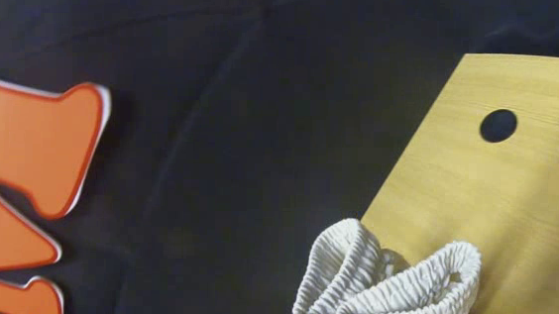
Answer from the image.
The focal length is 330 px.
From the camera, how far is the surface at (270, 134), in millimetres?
406 millimetres
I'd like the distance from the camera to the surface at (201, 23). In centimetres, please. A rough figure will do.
33 centimetres
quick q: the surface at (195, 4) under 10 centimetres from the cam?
nope
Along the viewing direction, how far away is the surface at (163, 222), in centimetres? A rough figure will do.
38 centimetres
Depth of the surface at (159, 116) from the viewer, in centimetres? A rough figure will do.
35 centimetres
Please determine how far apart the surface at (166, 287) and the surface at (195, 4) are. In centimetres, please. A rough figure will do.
42 centimetres
